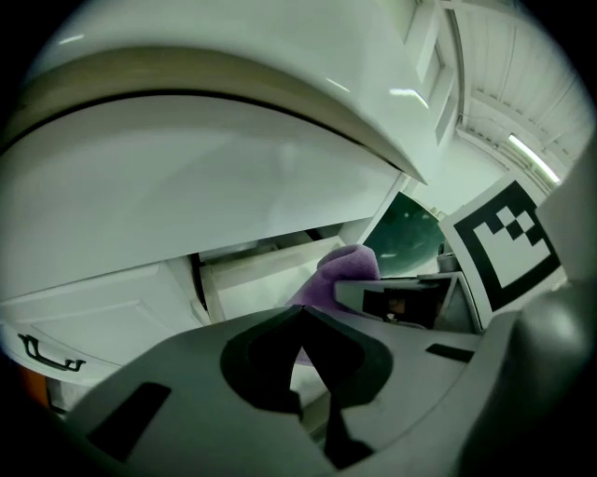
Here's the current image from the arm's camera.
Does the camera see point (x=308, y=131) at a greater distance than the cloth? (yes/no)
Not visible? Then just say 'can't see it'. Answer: no
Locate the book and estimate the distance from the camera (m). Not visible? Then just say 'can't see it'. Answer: can't see it
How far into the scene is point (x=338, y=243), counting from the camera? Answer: That's 0.282 m.
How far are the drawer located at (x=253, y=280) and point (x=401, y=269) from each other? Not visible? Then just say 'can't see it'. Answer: ~0.989 m
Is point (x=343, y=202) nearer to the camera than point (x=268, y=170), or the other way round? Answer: Point (x=268, y=170), by the look of it.
